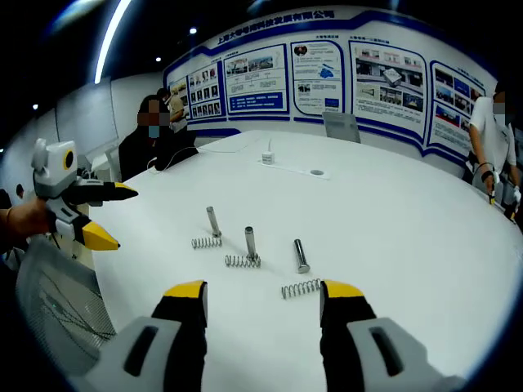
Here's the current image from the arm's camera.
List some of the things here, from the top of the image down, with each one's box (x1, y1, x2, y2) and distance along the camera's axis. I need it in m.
- gray mesh chair: [322, 112, 360, 143], 1.278 m
- metal pin: [207, 207, 221, 238], 0.289 m
- metal pin: [245, 226, 258, 260], 0.219 m
- metal spring: [191, 237, 222, 249], 0.281 m
- metal pin: [294, 239, 310, 274], 0.215 m
- metal spring: [225, 255, 261, 268], 0.244 m
- metal spring: [281, 278, 321, 299], 0.199 m

